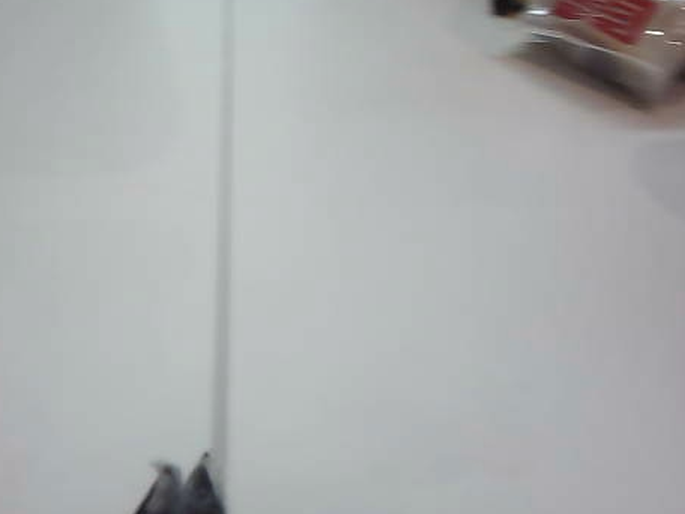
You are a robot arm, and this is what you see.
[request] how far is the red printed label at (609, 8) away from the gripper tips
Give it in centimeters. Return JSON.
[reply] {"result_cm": 43.3}
